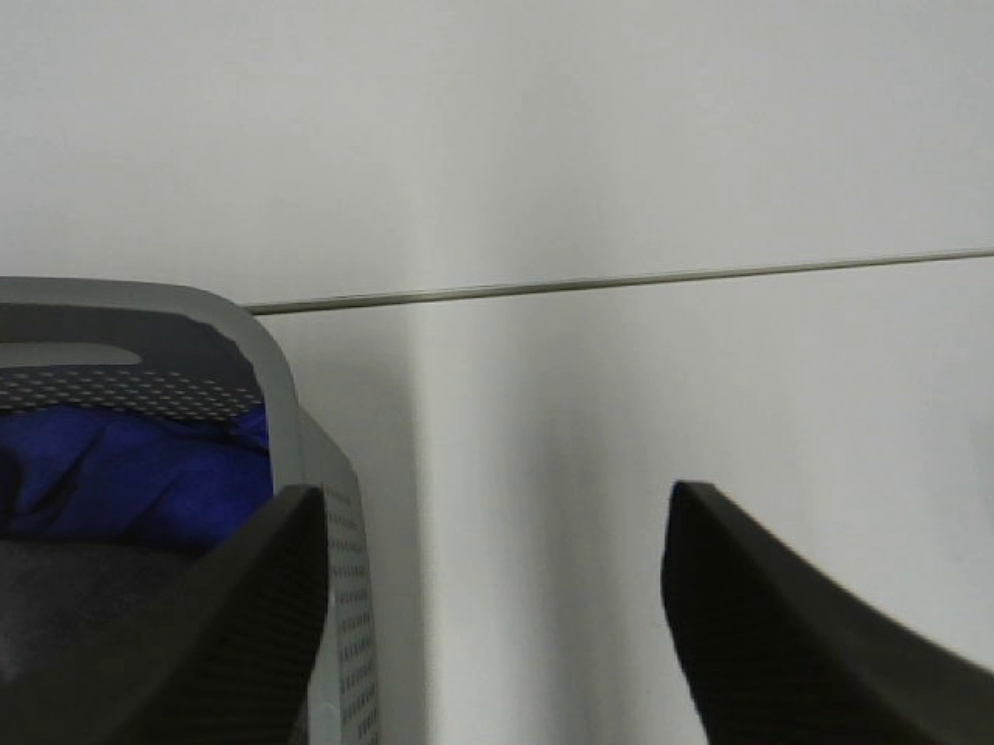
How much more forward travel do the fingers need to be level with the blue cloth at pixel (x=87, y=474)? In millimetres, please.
around 209 millimetres
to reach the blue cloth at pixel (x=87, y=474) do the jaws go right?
no
